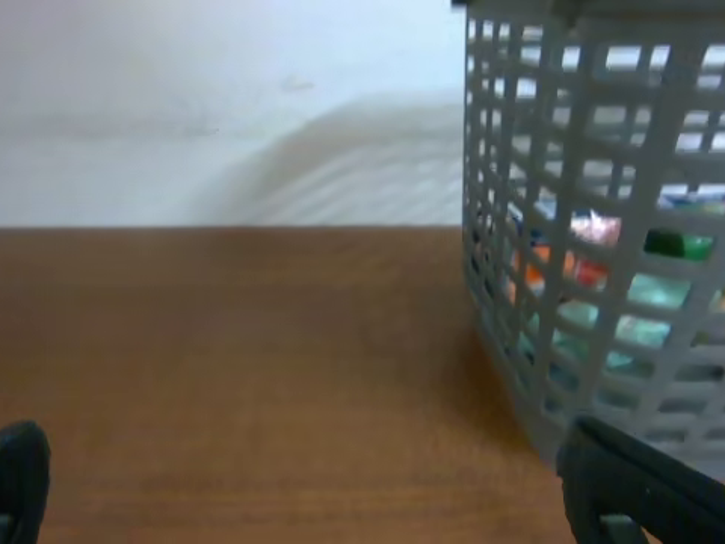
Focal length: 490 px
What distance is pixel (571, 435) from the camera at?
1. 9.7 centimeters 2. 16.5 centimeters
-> 1.
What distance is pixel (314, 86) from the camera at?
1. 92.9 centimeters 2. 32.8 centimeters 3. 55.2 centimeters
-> 3.
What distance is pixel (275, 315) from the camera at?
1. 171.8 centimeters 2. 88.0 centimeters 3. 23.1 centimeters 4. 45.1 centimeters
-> 4.
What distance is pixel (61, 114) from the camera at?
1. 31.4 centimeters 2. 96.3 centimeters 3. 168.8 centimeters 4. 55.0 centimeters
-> 4.
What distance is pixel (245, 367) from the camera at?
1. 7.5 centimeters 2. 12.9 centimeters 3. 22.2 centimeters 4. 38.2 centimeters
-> 4.
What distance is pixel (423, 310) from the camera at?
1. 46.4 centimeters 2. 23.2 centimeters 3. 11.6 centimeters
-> 1.
